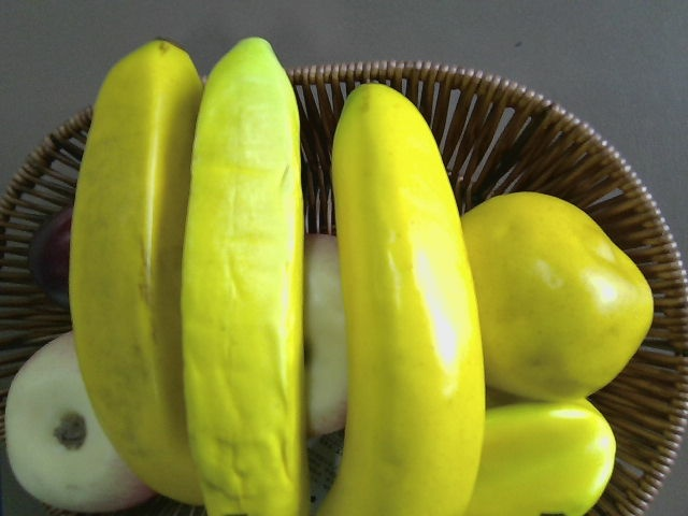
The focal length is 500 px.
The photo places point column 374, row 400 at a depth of 14.3 cm.
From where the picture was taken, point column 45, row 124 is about 27.5 cm away.
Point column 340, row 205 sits 16.8 cm from the camera.
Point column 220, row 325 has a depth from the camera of 14.2 cm.
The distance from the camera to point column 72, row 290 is 16.8 cm.
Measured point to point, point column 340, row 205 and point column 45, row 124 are 20.4 cm apart.
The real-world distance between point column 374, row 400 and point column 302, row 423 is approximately 2.9 cm.
